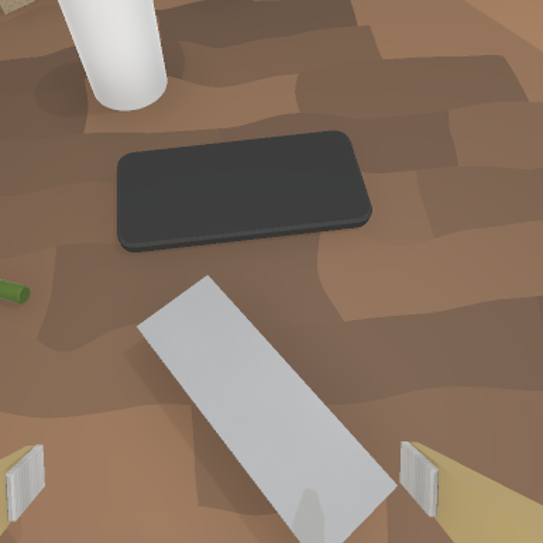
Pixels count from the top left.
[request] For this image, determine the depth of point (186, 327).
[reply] Looks like 16 cm.
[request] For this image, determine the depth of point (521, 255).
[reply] Looks like 22 cm.
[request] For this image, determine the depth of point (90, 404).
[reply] Looks like 16 cm.
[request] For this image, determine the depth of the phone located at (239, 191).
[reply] Looks like 22 cm.
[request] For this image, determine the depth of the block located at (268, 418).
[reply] Looks like 15 cm.
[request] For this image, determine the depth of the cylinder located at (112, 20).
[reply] Looks like 21 cm.
